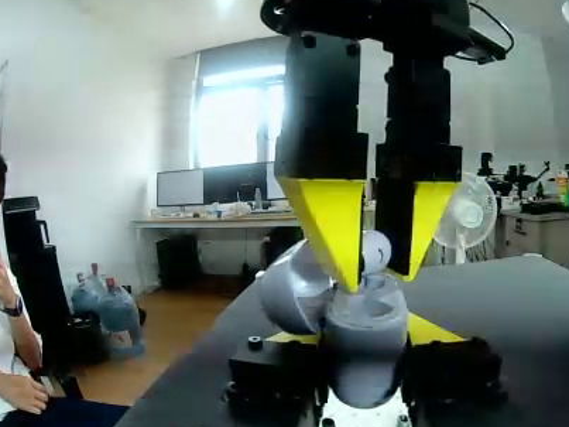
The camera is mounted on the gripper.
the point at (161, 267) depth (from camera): 291.0 cm
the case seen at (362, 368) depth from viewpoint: 9.1 cm
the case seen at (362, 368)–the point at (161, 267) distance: 316.3 cm
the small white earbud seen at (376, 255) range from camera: 9.2 cm
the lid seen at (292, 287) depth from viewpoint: 10.1 cm
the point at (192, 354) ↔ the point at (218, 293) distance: 245.3 cm
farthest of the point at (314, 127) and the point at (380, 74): The point at (380, 74)
